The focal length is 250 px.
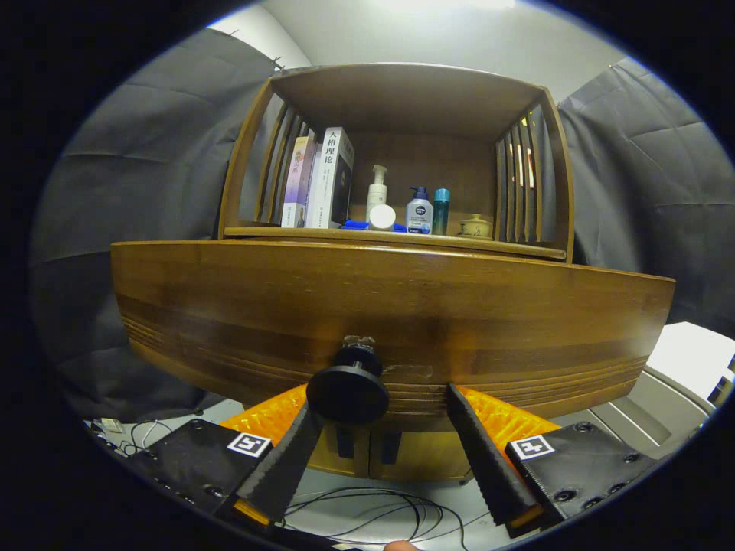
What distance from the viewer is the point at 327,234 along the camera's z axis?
1.103 ft

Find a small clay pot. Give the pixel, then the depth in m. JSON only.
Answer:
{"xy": [475, 225], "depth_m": 0.544}

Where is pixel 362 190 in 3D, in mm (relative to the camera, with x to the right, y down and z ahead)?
(-19, -275, 675)

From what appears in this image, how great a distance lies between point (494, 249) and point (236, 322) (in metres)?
0.314

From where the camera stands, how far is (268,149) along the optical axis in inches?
17.15

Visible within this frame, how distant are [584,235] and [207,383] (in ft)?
4.340

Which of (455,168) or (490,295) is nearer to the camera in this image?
(490,295)

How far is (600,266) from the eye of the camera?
76.2 centimetres

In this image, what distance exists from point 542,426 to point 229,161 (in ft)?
4.000

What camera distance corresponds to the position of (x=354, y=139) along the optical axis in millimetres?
666

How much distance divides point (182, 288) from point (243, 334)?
0.211 ft

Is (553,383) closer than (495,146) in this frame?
Yes

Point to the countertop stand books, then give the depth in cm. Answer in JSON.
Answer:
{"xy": [319, 180], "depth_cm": 46.7}

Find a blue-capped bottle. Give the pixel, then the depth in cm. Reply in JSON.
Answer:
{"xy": [419, 210], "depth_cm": 54.7}

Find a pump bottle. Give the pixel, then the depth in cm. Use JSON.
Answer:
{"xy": [377, 191], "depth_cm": 55.7}

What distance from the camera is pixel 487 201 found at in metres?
0.618

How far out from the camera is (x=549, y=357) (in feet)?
0.389

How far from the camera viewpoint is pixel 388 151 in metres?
0.653

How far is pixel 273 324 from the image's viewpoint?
13.8 centimetres

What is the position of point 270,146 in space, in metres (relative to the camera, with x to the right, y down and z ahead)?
(-0.212, -0.310, 0.434)

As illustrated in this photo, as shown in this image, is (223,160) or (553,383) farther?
(223,160)
